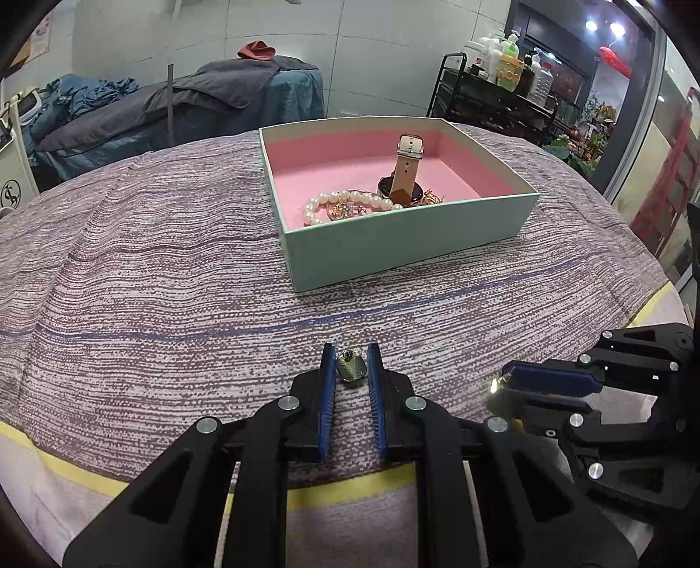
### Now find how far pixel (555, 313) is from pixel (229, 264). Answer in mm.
~231 mm

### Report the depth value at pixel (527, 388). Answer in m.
That's 0.111 m.

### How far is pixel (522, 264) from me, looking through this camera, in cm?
About 18.3 cm.

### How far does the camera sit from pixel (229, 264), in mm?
It's 163 mm away.

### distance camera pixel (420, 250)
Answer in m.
Pixel (420, 250) sits about 0.167 m away.

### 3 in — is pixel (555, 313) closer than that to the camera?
no

